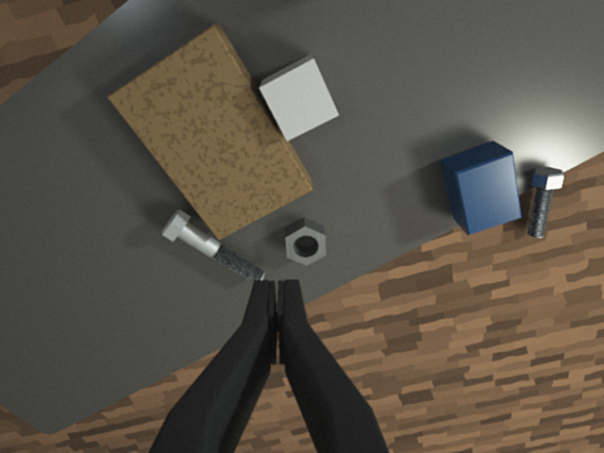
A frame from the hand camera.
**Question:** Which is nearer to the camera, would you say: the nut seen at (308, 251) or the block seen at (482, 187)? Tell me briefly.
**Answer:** The block is in front.

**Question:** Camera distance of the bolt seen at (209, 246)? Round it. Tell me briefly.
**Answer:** It's about 25cm away.

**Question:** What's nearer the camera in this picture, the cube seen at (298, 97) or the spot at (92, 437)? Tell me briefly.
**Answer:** It looks like the cube seen at (298, 97) is nearer.

